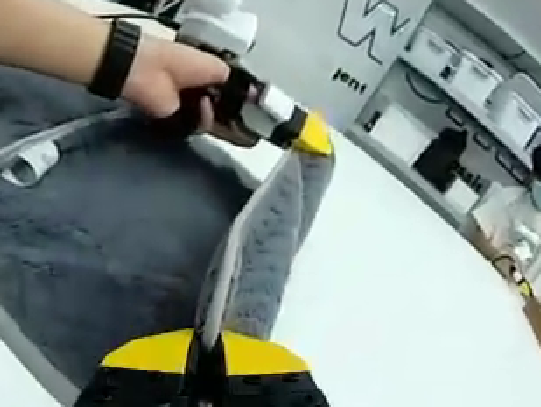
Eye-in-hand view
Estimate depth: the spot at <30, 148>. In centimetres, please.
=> 20.1 cm
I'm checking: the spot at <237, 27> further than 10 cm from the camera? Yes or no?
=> Yes
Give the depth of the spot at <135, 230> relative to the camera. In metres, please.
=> 0.233 m
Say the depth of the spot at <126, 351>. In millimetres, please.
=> 91 mm
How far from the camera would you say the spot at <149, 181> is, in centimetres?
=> 28.9 cm
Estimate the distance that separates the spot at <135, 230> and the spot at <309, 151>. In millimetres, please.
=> 175 mm
